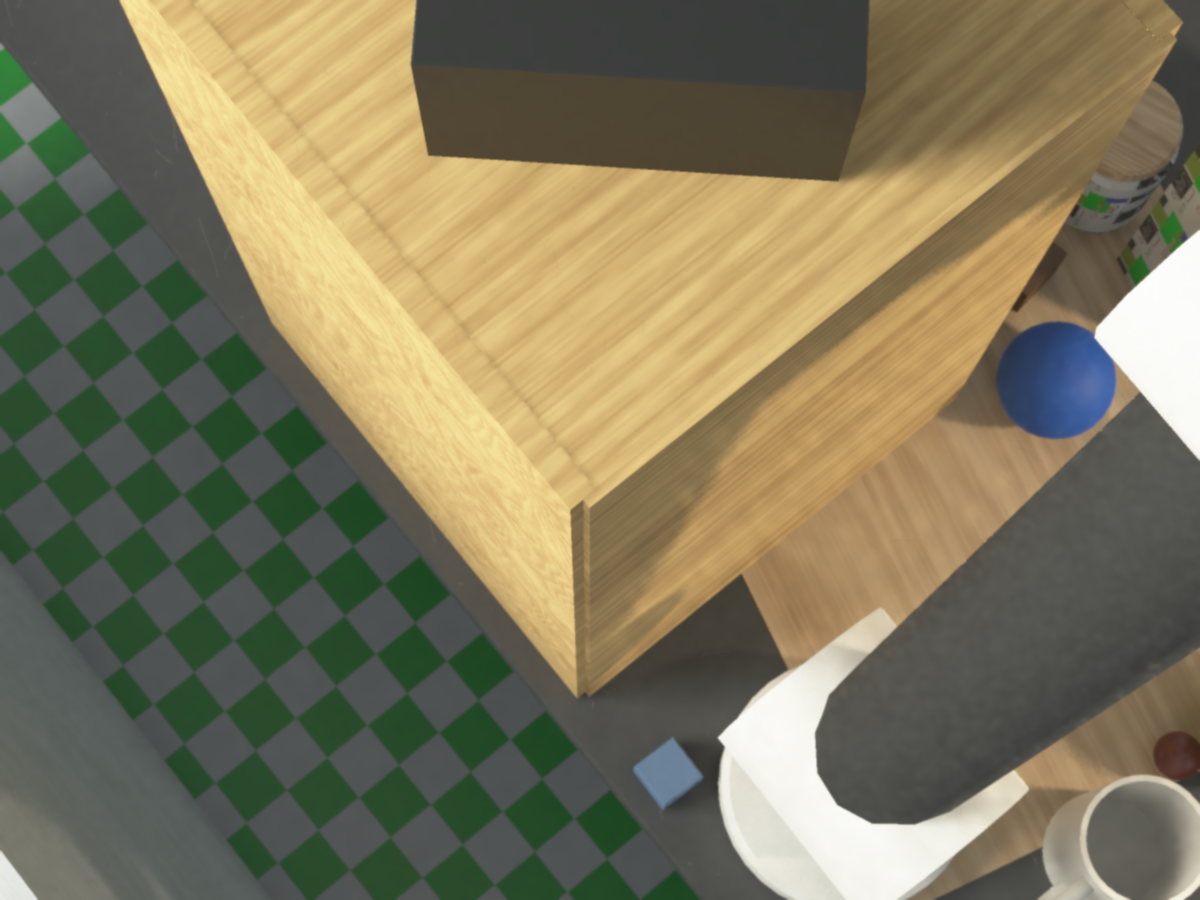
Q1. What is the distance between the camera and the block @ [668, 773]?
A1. 1.31 m.

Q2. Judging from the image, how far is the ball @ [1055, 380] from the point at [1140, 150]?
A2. 0.13 m.

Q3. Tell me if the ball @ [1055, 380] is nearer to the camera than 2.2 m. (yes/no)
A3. Yes.

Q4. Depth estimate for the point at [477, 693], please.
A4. 2.09 m.

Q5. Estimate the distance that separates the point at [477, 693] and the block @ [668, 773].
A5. 0.80 m.

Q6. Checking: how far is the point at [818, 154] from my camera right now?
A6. 0.82 m.

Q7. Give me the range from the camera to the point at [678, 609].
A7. 1.29 m.

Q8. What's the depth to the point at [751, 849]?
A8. 1.29 m.

